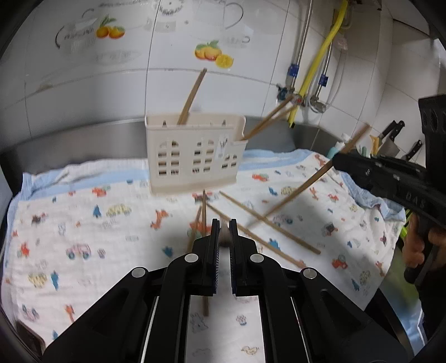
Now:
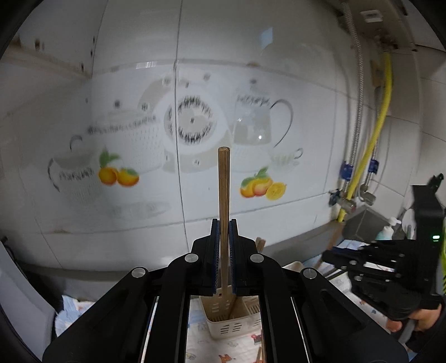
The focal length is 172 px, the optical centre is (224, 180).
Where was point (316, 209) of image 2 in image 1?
[264, 97]
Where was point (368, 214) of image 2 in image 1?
[321, 132]
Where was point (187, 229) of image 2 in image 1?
[148, 77]
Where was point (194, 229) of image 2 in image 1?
[154, 77]
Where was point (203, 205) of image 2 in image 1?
[165, 56]
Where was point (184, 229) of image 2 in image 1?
[146, 76]
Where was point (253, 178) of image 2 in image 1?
[206, 45]
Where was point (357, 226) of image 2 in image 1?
[312, 139]
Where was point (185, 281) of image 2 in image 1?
on the gripper
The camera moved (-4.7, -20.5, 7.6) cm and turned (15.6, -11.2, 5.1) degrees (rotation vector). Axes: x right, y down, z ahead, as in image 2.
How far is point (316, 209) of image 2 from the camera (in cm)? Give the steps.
Match in image 1: (264, 97)
Lens distortion: too large to triangulate
Depth by eye: about 39.5 cm
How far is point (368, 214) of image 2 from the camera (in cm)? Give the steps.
Match in image 1: (321, 132)
Lens distortion: too large to triangulate
Depth by eye: about 47.2 cm
